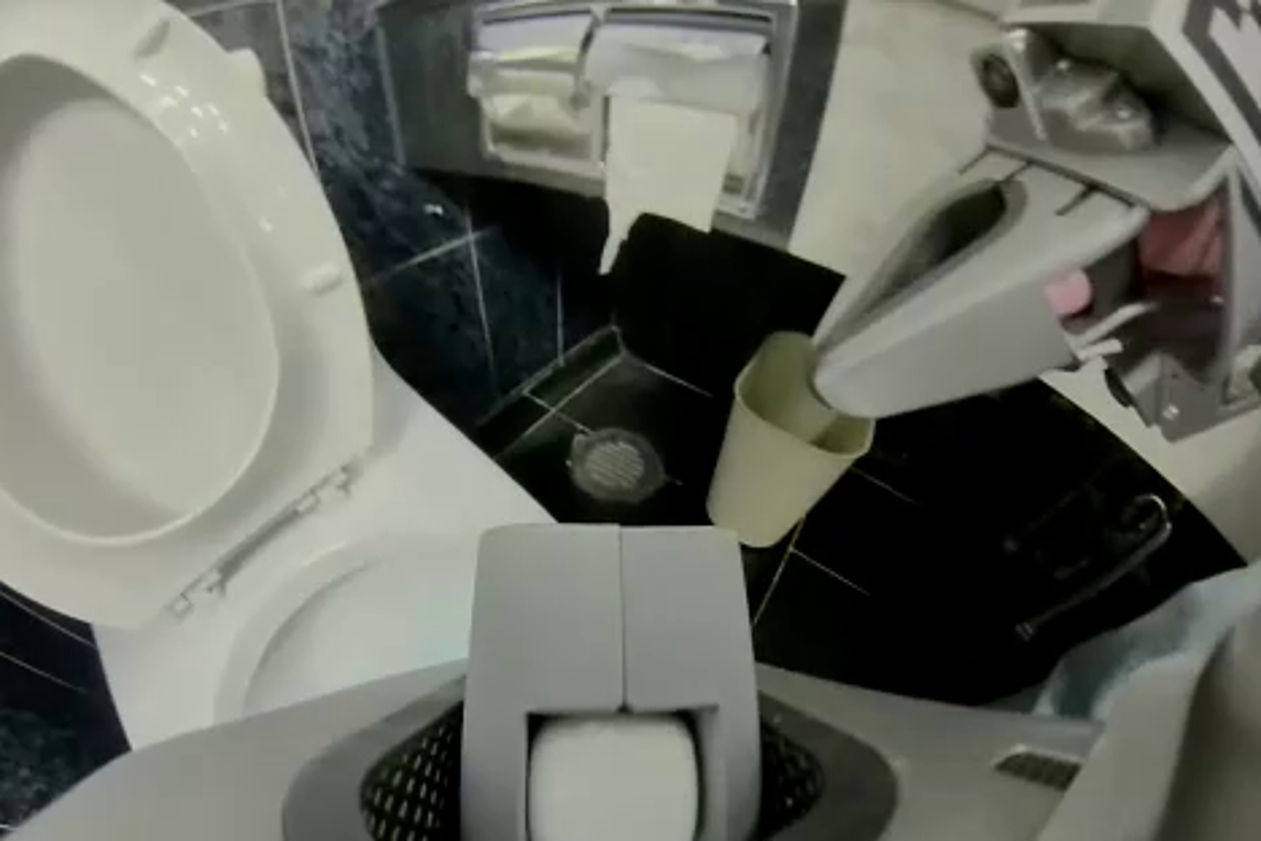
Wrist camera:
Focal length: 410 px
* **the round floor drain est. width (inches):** 8.0
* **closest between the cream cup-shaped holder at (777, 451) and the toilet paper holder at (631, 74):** toilet paper holder
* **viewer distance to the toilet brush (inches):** 2.5
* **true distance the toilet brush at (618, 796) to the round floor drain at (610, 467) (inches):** 31.8
